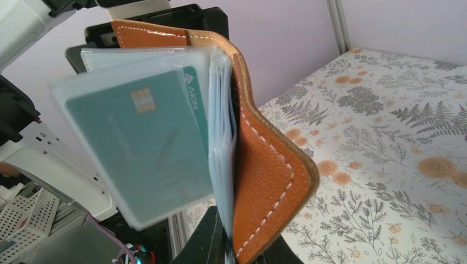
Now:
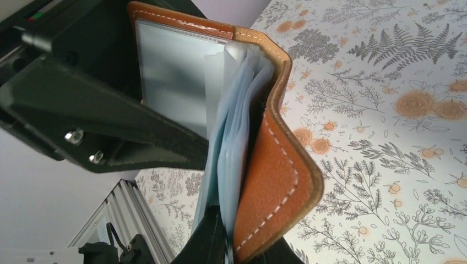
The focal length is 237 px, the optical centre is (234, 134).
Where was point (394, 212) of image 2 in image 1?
[389, 246]
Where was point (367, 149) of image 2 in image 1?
[381, 191]
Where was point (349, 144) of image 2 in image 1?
[367, 184]
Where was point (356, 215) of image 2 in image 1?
[354, 240]
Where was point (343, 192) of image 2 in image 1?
[348, 219]
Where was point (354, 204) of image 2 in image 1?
[355, 231]
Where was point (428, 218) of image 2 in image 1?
[417, 259]
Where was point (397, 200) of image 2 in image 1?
[394, 238]
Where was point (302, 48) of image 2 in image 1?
[351, 99]
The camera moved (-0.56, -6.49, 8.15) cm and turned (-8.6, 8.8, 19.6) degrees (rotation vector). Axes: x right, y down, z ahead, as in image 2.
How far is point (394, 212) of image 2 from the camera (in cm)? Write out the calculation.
Same point in image 1: (389, 246)
Lens distortion: small
Without the rotation = (389, 246) rotated by (8.6, -8.8, -19.6) degrees = (356, 154)
Disparity in y = 154 - 212 = -58 px
Pixels from centre = 154 - 134 = 20 px
Depth = (focal length × move down - pixels from centre × move ahead) / disparity = (237 × (-6.49) - 20 × 8.15) / (-58) = (-1538.13 - 163) / (-58) = -1701.13 / (-58) = 29.3 cm
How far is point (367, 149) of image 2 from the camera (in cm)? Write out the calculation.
Same point in image 1: (381, 191)
Lens distortion: small
Without the rotation = (381, 191) rotated by (8.6, -8.8, -19.6) degrees = (338, 110)
Disparity in y = 110 - 149 = -39 px
Pixels from centre = 110 - 134 = -24 px
Depth = (focal length × move down - pixels from centre × move ahead) / disparity = (237 × (-6.49) - (-24) × 8.15) / (-39) = (-1538.13 - (-195.6)) / (-39) = -1342.53 / (-39) = 34.4 cm
